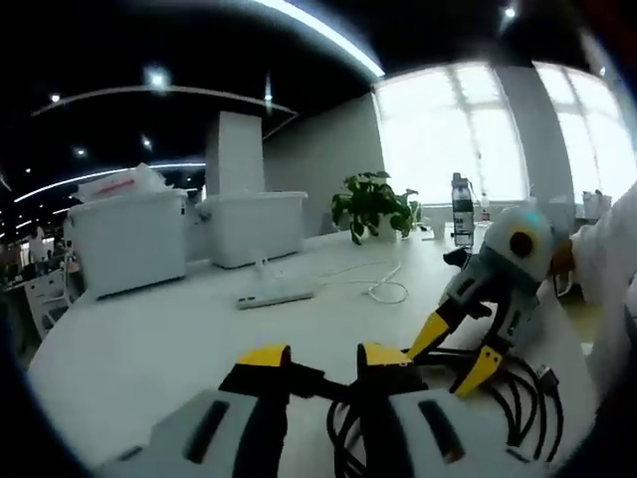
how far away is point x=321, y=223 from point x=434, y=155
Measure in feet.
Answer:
approximately 7 feet
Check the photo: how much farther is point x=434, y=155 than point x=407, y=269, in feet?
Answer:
approximately 5 feet
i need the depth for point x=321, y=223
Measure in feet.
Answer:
approximately 11 feet
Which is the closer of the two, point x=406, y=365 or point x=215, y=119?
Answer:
point x=406, y=365
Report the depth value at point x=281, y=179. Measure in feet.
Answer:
approximately 13 feet
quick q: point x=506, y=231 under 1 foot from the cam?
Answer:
yes
